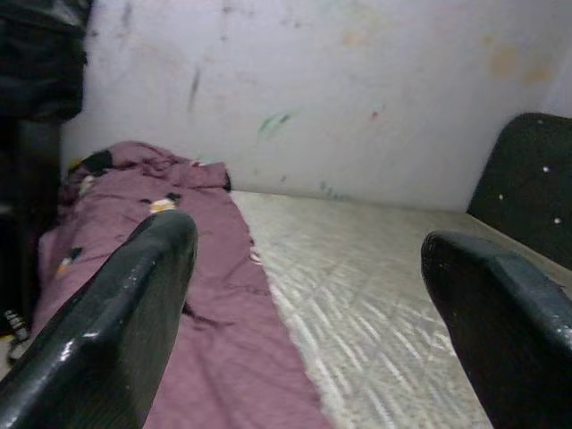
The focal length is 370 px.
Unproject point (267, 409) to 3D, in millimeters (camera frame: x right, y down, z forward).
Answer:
(-29, 280, 515)

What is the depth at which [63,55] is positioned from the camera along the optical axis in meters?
0.814

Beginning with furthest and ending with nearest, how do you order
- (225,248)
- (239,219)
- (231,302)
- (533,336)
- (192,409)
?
(239,219)
(225,248)
(231,302)
(192,409)
(533,336)

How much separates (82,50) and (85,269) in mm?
532

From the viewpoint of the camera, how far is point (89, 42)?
1.077 m

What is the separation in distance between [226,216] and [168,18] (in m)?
0.648

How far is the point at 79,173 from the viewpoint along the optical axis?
1.116 metres

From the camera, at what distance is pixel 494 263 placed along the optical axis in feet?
0.243

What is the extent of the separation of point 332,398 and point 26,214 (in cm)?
86.2

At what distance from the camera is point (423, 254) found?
10.3cm

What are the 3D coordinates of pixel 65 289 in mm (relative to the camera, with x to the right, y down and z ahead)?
(-420, 143, 680)

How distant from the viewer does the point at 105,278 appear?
6.5 centimetres

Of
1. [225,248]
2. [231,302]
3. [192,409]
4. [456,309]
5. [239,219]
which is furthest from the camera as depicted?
[239,219]

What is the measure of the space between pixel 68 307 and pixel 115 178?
114.4 centimetres

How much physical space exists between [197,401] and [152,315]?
518mm

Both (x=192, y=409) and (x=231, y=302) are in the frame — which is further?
(x=231, y=302)

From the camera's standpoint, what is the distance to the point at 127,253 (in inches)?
2.87

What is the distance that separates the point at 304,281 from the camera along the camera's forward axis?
2.944ft

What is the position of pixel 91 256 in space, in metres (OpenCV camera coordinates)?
(-0.418, 0.092, 0.768)

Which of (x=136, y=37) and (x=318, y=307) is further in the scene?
(x=136, y=37)

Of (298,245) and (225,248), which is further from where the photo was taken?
(298,245)

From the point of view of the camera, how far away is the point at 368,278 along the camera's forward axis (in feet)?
3.255

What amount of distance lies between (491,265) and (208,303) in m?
0.666
